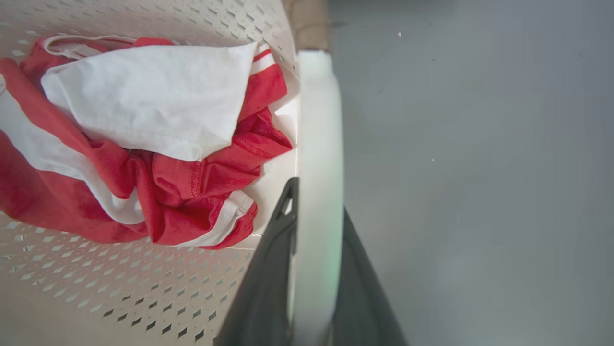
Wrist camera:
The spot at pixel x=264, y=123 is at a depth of 21 centimeters.
